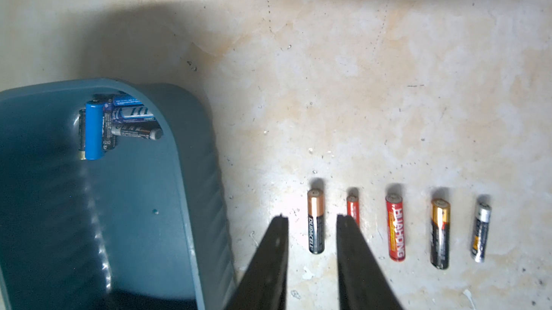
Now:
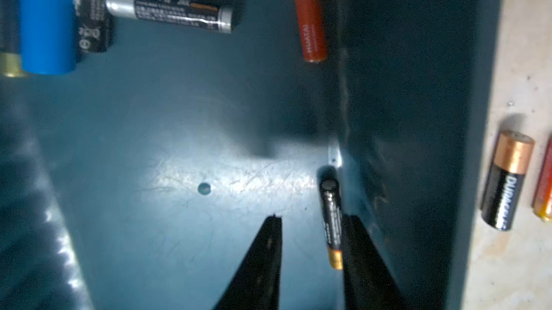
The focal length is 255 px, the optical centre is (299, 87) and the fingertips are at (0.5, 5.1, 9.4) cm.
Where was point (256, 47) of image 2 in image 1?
[168, 146]
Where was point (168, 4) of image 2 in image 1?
[132, 130]
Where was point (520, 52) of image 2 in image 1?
[312, 142]
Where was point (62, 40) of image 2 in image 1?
[98, 145]
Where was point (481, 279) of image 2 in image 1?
[329, 294]
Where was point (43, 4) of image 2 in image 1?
[91, 134]
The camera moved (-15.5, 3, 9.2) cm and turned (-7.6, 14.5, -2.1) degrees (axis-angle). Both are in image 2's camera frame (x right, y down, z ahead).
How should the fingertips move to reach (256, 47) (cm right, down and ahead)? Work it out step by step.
In image 1: (168, 146)
Lens distortion: small
With the camera's turn undone = (168, 146) rotated by (7.6, -14.5, 2.1) degrees = (74, 112)
Disparity in x = 74 − 256 = -182 px
Pixels from centre = 74 − 299 = -225 px
Depth = (focal length × move right − pixels from centre × move ahead) / disparity = (255 × (-15.5) − (-225) × 9.2) / (-182) = (-3952.5 − (-2070)) / (-182) = -1882.5 / (-182) = 10.3 cm
Right of the camera = (x − centre x) × depth / focal length = (256 − 299) × 10.3 / 255 = -1.7 cm
Down from the camera = (y − centre y) × depth / focal length = (47 − 87) × 10.3 / 255 = -1.6 cm
Offset = (right, down, depth) − fingertips = (-1.7, -1.6, 10.3) − (0.5, 5.1, 9.4) = (-2.2, -6.7, 0.9) cm
Between the fingers? no
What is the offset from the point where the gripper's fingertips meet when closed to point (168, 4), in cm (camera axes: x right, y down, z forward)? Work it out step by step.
In image 1: (132, 130)
Lens distortion: small
With the camera's turn undone = (132, 130) rotated by (7.6, -14.5, 2.1) degrees = (21, 93)
Disparity in x = 21 − 168 = -147 px
Pixels from centre = 21 − 299 = -278 px
Depth = (focal length × move right − pixels from centre × move ahead) / disparity = (255 × (-15.5) − (-278) × 9.2) / (-147) = (-3952.5 − (-2557.6)) / (-147) = -1394.9 / (-147) = 9.5 cm
Right of the camera ≈ -4.9 cm
Down from the camera ≈ -2.9 cm
Offset = (right, down, depth) − fingertips = (-4.9, -2.9, 9.5) − (0.5, 5.1, 9.4) = (-5.4, -8.0, 0.1) cm
Between the fingers? no
